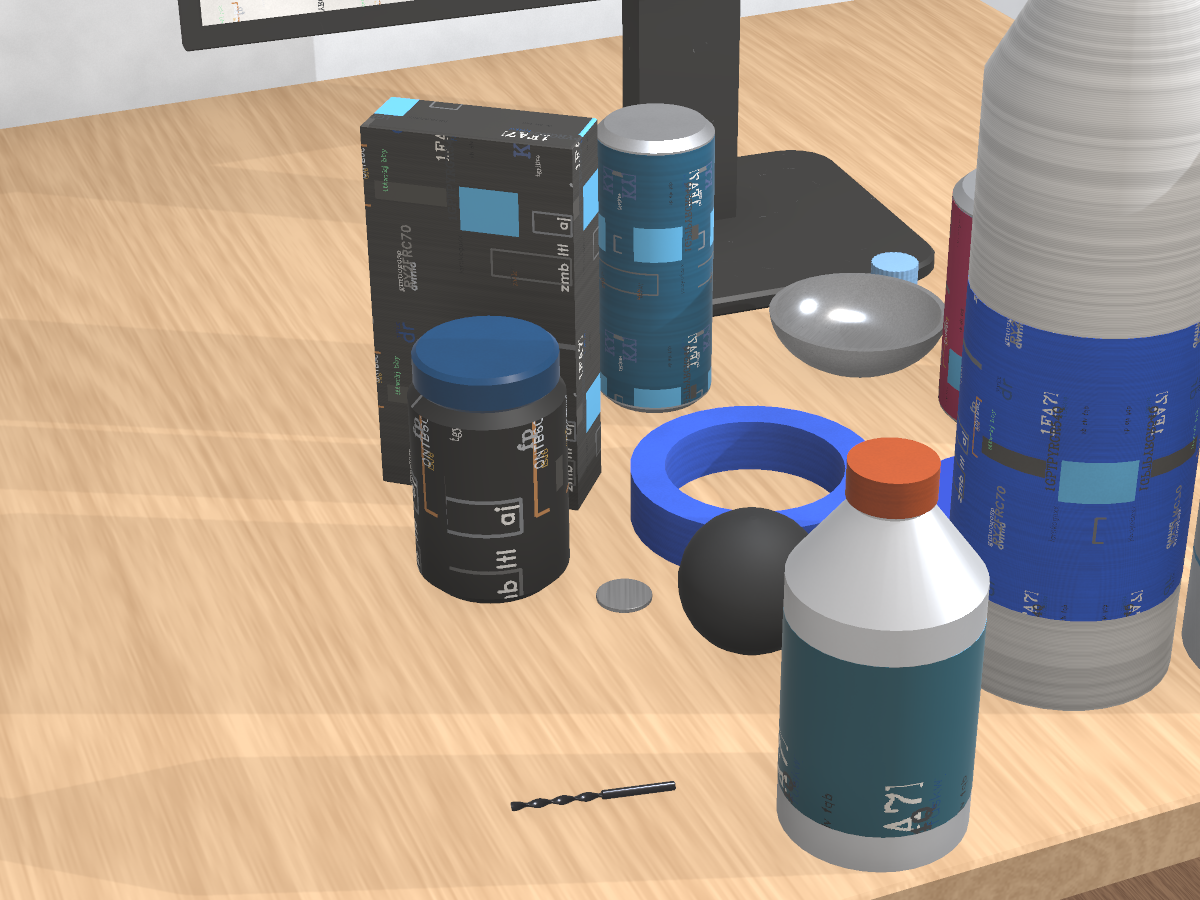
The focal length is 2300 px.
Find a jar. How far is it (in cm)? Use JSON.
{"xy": [489, 458], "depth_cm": 88.2}
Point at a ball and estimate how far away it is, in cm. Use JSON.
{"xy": [739, 579], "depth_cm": 85.5}
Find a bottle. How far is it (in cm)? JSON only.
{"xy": [881, 670], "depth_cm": 73.6}
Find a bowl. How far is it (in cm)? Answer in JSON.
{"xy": [857, 323], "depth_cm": 112.4}
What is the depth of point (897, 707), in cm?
74.3
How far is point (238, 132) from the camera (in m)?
1.367
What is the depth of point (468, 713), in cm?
85.8
